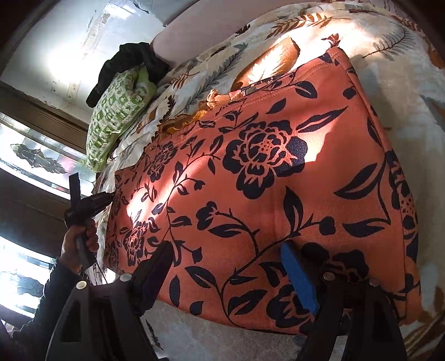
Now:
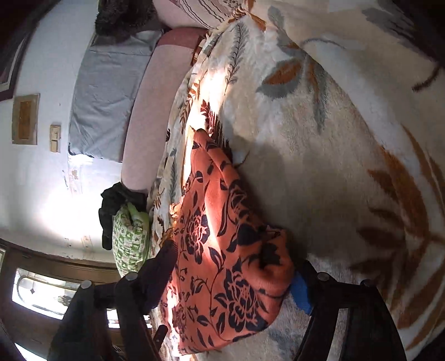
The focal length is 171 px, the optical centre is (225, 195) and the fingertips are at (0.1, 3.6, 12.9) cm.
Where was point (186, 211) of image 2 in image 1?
[247, 110]
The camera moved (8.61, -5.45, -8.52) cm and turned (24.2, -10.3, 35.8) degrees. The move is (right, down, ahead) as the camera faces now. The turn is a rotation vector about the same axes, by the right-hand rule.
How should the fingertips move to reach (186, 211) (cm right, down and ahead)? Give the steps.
In image 1: (247, 110)
Lens distortion: small
Corrected for the turn = (247, 110) rotated by (-24.2, 10.3, -35.8) degrees = (245, 178)
Shift in x = 245 - 186 = 59 px
Pixels from centre = 245 - 225 = 20 px
Depth = (focal length · move right - pixels from centre · move ahead) / shift = (171 · 8.61 - 20 · (-8.52)) / 59 = (1472.31 - (-170.4)) / 59 = 1642.71 / 59 = 27.8 cm
Right of the camera ≈ -6.6 cm
Down from the camera ≈ 2.5 cm
From the fingertips = (right, down, depth) - fingertips = (-6.6, 2.5, 27.8) - (0.1, 3.6, 12.9) = (-6.7, -1.1, 14.9) cm
Between the fingers? no
